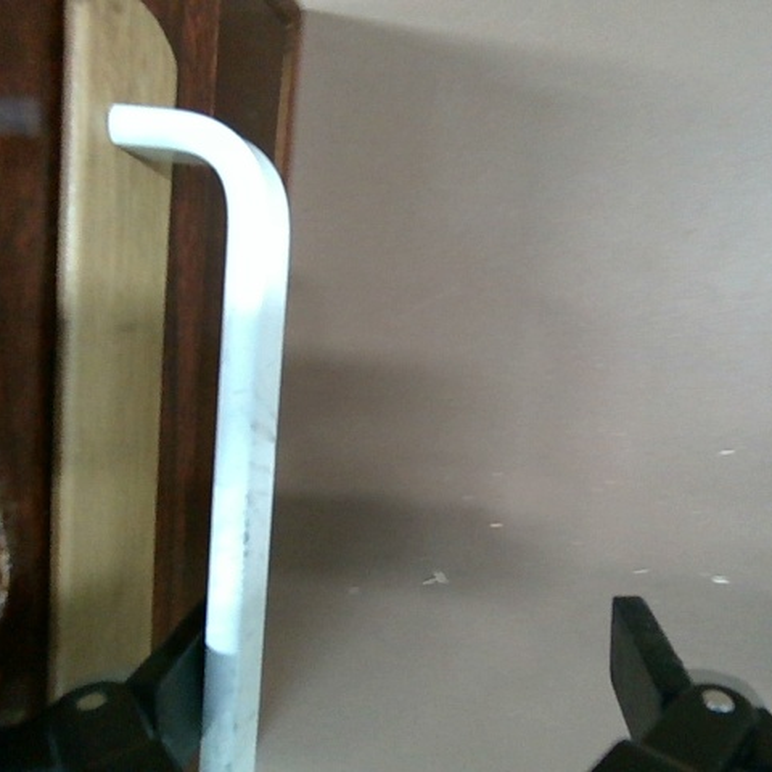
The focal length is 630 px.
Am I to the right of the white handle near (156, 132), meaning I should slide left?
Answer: yes
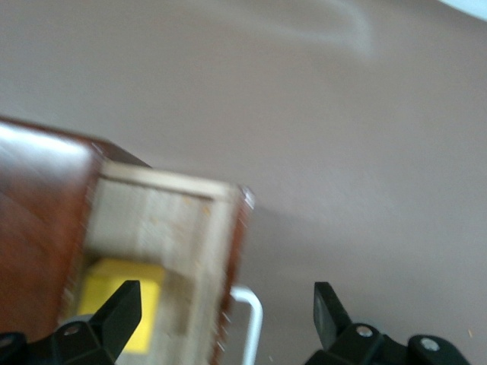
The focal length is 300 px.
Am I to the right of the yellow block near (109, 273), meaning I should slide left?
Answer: yes
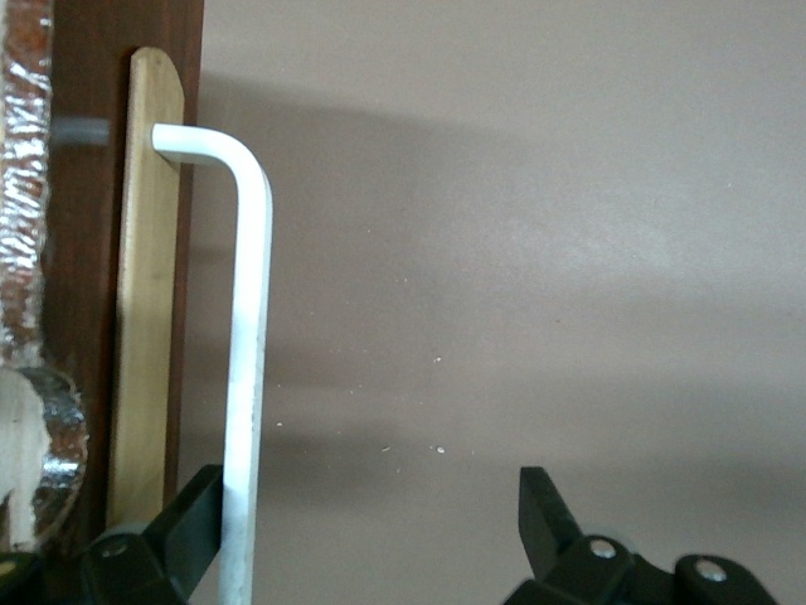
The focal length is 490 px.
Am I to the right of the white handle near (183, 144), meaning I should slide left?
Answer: yes
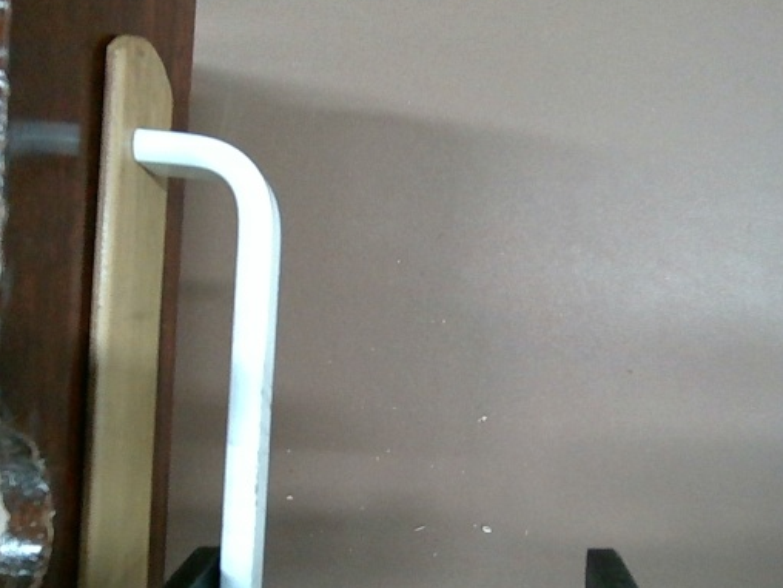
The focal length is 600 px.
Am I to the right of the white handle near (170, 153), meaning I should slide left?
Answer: yes
